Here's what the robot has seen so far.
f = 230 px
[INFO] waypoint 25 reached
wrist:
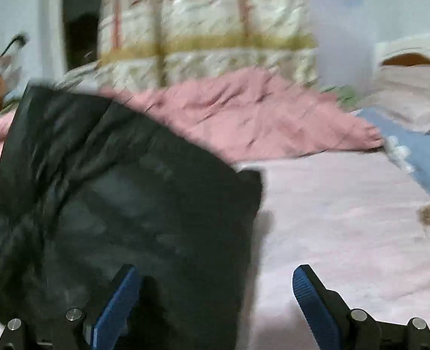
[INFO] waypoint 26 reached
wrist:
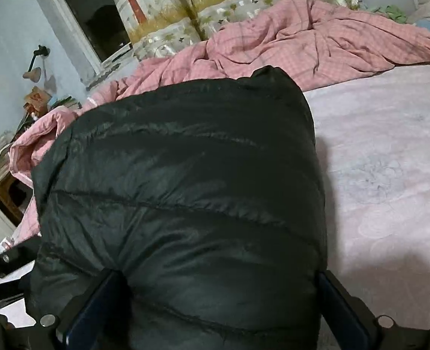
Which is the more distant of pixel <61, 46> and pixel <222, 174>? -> pixel <61, 46>
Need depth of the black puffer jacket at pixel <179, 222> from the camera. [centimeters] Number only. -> 9.7
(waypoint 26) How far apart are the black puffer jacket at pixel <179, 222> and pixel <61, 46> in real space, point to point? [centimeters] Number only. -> 197.0
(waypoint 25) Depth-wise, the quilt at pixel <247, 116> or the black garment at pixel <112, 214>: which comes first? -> black garment
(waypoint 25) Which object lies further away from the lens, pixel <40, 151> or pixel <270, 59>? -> pixel <270, 59>
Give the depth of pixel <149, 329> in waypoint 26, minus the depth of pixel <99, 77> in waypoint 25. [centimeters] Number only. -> -106.7
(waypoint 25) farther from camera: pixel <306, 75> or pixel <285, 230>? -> pixel <306, 75>
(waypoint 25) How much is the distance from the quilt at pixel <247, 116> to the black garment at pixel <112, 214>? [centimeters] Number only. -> 53.5
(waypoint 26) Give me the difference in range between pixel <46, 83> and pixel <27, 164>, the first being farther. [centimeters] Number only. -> 94.1
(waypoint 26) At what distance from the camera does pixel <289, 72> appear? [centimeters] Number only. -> 42.5
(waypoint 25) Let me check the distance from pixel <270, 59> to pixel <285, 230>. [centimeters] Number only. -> 107.9
